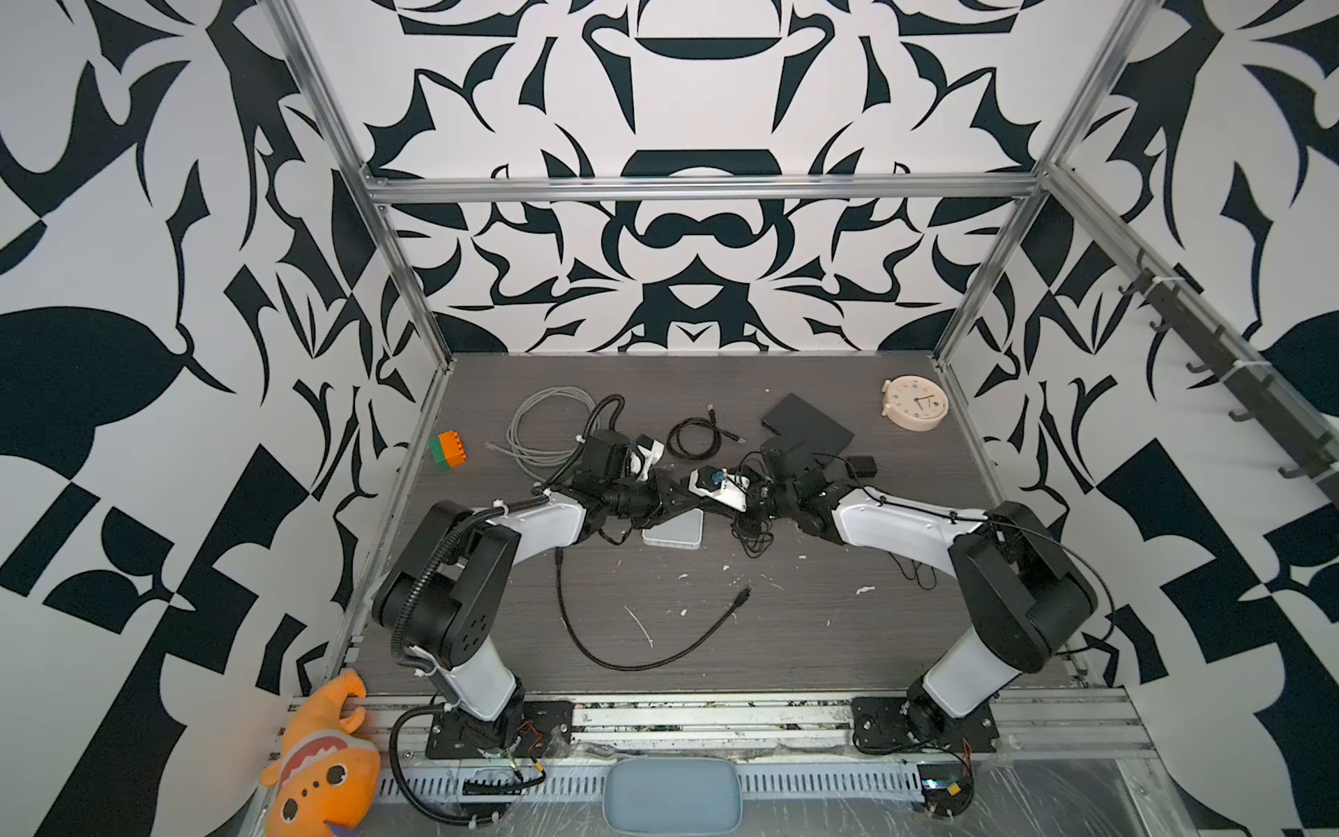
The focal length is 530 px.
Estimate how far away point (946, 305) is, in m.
1.197
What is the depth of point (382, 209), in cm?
98.2
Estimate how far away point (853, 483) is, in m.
0.695
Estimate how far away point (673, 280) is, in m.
1.134
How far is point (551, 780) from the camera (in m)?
0.718
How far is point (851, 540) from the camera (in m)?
0.652
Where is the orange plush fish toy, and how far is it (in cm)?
(324, 781), 63.3 cm
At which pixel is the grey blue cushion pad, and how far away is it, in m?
(644, 796), 0.680 m
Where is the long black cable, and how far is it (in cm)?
(559, 550), 92.3 cm
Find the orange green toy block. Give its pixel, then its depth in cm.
(447, 448), 105.2 cm
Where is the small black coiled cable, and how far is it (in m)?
(698, 438), 1.096 m
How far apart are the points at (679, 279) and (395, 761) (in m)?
0.936
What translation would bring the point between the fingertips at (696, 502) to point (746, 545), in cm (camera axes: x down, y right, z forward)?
8.4, 9.1, 4.7
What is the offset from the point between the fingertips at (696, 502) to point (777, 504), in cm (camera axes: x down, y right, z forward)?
-1.8, 11.2, -11.9
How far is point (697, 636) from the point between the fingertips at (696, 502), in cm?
21.0
